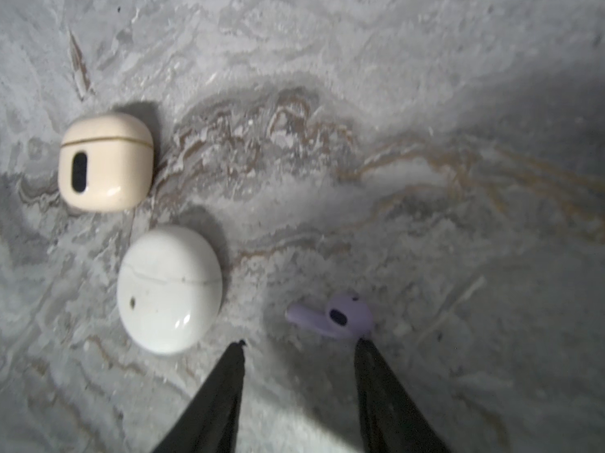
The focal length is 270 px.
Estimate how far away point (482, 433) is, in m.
0.083
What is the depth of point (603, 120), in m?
0.079
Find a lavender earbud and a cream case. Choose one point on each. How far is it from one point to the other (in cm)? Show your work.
Lavender earbud: pixel (345, 321), depth ≈ 10.0 cm
Cream case: pixel (106, 150), depth ≈ 12.5 cm
Offset across the image ≈ 12.3 cm
Depth offset = 12.5 - 10.0 = 2.5 cm
Straight-line distance = sqrt(offset across the image^2 + depth offset^2) = sqrt(12.3^2 + 2.5^2) = 12.6 cm
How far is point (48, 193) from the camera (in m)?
0.177
